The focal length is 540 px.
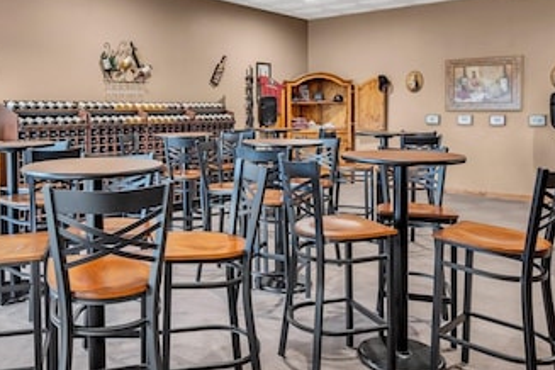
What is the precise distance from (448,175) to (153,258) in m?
7.88

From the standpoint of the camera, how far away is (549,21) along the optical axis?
8046 mm

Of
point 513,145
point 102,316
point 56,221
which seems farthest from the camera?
point 513,145

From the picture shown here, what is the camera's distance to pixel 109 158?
300cm

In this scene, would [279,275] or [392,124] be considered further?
[392,124]

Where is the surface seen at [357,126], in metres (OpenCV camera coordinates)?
(1.35, -1.05, 9.70)

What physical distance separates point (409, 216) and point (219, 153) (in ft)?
6.97

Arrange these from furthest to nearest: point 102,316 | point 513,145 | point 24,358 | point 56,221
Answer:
point 513,145 > point 24,358 > point 102,316 > point 56,221

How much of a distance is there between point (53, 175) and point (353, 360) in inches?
71.1

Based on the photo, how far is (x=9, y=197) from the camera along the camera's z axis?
367 centimetres

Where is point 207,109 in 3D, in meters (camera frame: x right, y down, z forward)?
(-1.00, -1.08, 7.60)

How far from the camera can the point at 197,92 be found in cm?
791

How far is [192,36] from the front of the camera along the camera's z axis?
7739 mm

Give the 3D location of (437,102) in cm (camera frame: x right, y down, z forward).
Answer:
(252, -136, 907)

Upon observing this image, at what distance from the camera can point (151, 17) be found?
7.09m

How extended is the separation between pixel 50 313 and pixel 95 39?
16.3 ft

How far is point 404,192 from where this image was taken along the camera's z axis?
2851 millimetres

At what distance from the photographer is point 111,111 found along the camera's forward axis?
6.19 metres

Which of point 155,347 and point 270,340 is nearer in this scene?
point 155,347

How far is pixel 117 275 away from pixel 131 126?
4.54 metres

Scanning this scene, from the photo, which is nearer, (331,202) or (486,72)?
(331,202)

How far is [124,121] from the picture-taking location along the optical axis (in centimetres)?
621

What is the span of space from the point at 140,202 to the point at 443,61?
317 inches
